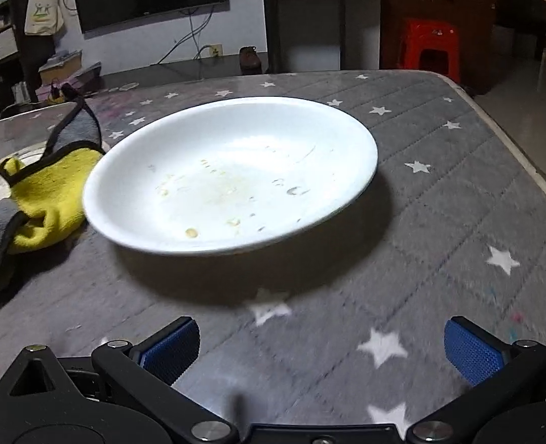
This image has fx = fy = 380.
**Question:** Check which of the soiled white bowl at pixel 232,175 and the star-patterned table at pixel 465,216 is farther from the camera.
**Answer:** It's the soiled white bowl.

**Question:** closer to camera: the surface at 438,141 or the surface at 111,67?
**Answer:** That's the surface at 438,141.

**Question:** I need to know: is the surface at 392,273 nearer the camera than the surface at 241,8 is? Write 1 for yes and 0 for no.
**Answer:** 1

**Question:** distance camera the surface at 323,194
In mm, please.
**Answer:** It's 286 mm away.

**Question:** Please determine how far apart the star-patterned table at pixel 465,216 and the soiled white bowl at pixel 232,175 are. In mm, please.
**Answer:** About 194 mm.

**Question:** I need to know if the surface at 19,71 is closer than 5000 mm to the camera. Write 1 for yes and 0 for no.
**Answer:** 1

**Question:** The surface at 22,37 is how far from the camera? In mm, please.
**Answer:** The depth is 1908 mm.

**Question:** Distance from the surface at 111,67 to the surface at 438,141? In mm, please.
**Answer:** About 2606 mm apart.

